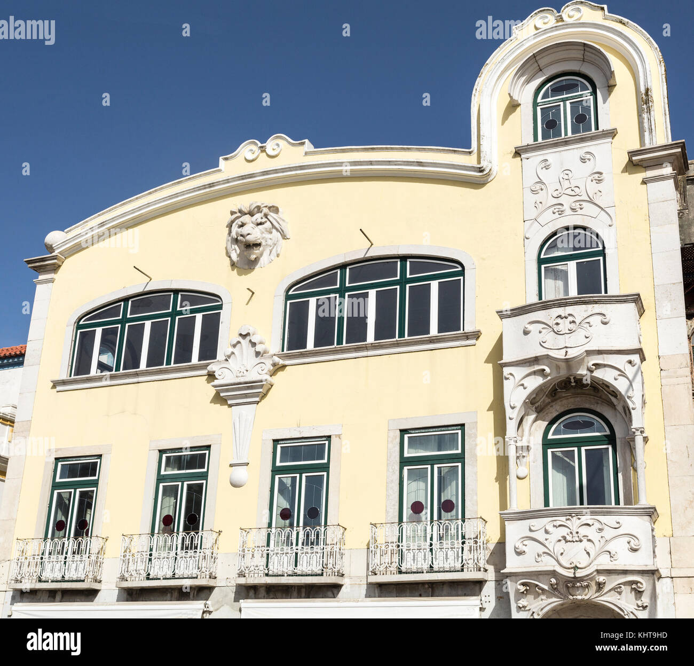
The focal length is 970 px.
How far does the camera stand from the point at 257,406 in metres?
20.7

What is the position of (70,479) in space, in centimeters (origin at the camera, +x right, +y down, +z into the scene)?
(-623, 329, 2194)

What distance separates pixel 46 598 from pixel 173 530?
317cm

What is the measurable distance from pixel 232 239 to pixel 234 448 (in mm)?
5098

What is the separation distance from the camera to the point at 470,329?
63.8ft

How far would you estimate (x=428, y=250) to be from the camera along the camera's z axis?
2061cm

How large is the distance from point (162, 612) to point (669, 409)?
415 inches

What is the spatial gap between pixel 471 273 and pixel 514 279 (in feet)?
3.09

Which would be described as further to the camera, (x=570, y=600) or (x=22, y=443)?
(x=22, y=443)

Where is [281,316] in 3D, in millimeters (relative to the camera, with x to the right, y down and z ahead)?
(-1448, -352, 21391)

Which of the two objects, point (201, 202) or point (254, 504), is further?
point (201, 202)

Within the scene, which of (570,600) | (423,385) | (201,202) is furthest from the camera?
(201,202)

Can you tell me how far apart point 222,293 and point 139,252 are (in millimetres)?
2905

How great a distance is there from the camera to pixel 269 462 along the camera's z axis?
66.0ft

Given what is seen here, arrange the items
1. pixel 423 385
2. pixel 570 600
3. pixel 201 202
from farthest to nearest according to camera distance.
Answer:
1. pixel 201 202
2. pixel 423 385
3. pixel 570 600

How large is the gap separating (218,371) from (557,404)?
7.33 meters

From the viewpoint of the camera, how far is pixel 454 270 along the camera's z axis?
20312mm

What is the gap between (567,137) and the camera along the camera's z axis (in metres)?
20.1

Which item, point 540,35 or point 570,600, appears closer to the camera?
point 570,600

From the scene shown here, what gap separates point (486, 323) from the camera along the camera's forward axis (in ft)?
63.7

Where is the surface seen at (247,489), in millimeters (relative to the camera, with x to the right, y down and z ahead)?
(-2041, 3224, 20078)

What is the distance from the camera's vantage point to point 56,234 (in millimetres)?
24703

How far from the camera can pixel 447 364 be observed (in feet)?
63.7
